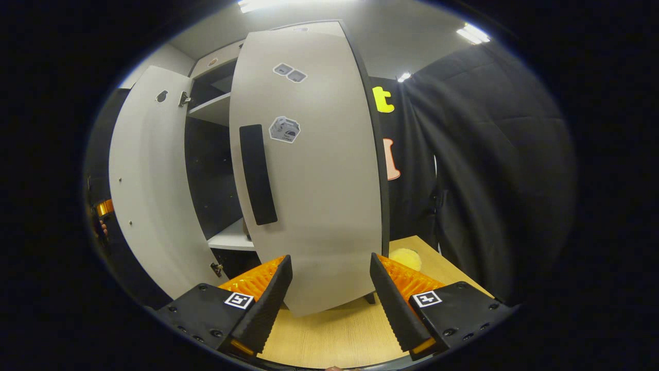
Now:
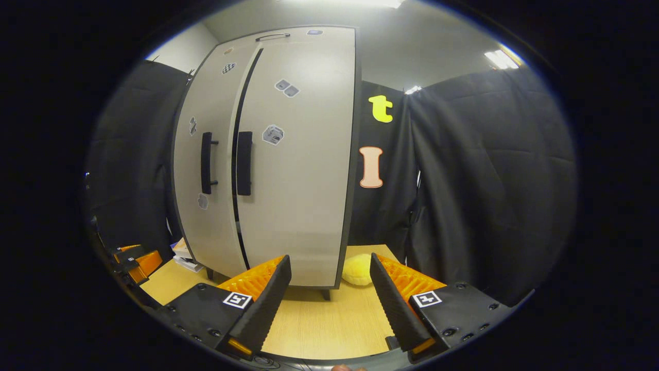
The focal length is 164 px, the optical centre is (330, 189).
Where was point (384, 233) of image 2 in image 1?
[413, 223]
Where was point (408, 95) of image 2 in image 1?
[402, 82]
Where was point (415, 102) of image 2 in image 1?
[411, 88]
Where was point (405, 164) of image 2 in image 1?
[418, 150]
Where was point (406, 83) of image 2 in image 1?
[397, 70]
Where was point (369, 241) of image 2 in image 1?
[398, 235]
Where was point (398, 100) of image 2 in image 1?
[394, 88]
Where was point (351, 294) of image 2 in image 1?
hidden
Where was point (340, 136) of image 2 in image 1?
[359, 123]
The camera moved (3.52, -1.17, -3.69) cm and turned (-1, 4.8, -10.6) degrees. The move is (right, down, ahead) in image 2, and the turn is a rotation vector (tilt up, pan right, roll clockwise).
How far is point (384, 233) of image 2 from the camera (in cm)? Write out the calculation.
In image 1: (413, 223)
Lens distortion: too large to triangulate
Depth by eye ≈ 110.6 cm
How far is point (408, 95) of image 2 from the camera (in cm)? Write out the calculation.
In image 1: (402, 82)
Lens distortion: too large to triangulate
Depth by eye ≈ 108.9 cm
